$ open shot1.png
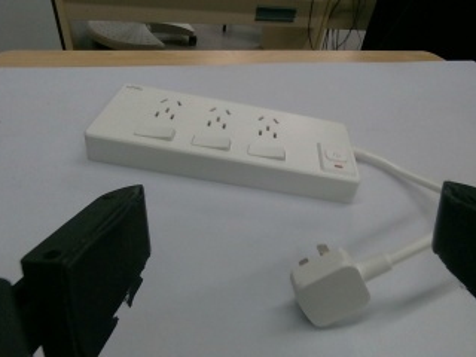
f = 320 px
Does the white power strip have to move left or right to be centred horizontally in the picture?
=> right
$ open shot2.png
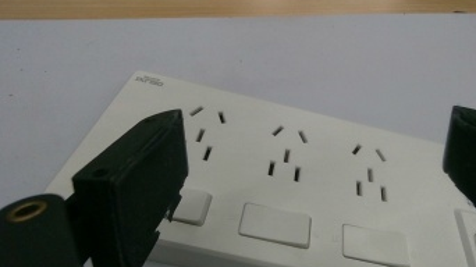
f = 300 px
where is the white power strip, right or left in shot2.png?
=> right
